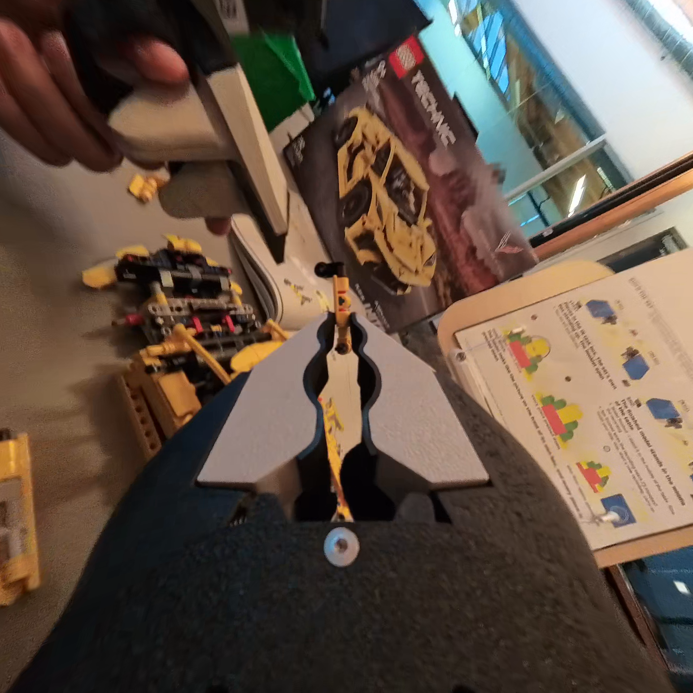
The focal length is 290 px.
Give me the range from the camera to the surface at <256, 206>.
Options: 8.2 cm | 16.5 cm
16.5 cm
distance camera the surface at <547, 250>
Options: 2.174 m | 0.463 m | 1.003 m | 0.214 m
2.174 m
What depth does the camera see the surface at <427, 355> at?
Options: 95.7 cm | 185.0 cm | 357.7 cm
95.7 cm
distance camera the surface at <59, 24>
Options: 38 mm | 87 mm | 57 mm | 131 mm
131 mm
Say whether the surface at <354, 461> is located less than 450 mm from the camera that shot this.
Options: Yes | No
Yes
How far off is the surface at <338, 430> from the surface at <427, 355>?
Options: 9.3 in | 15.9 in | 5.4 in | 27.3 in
27.3 in
